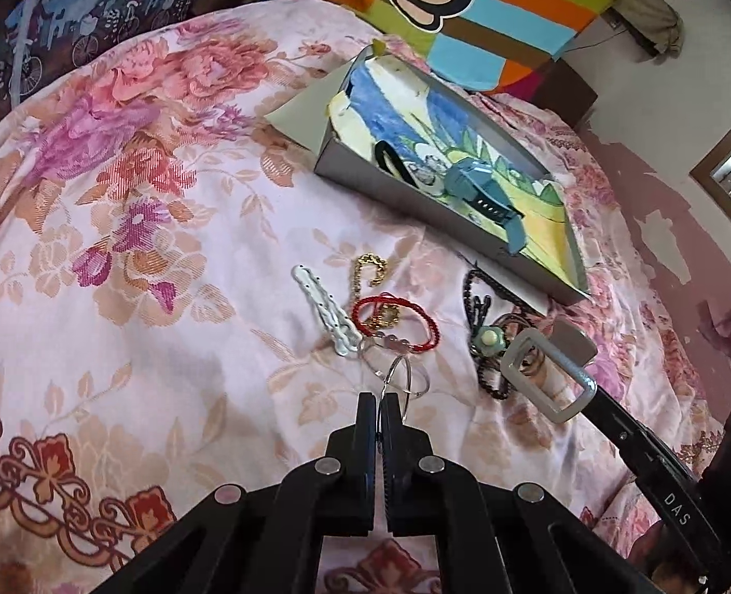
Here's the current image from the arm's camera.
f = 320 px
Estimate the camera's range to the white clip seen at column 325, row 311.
17.6 cm

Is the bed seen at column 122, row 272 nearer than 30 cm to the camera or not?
yep

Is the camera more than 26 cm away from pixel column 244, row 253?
nope

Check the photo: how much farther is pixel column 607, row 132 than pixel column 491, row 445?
106.3 cm

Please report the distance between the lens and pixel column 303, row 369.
15.2 cm

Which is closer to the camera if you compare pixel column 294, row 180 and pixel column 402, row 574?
pixel column 402, row 574

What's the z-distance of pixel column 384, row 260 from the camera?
21.7 cm

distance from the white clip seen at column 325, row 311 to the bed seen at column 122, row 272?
11.1 cm

